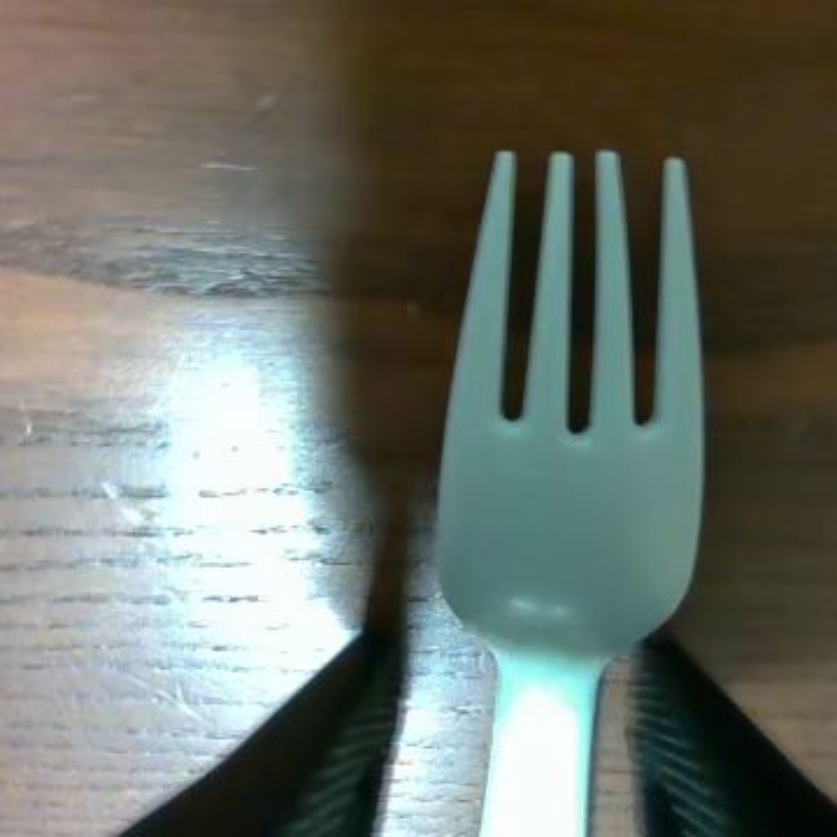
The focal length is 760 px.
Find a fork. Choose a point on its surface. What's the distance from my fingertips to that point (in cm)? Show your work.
Where the fingertips would meet: pixel (510, 692), depth ~ 9.5 cm
Fork: pixel (568, 508), depth ~ 7.5 cm
Ahead = object depth - fingertip depth = 7.5 - 9.5 = -2.0 cm
Right of the fingertips ~ 0.6 cm
Down from the fingertips ~ -2.6 cm
Total distance = sqrt(ahead**2 + right**2 + down**2) = sqrt((-2.0)**2 + 0.6**2 + (-2.6)**2) = 3.3 cm
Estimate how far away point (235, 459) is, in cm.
8.5
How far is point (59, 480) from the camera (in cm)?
8.6
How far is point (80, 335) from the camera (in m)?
0.08
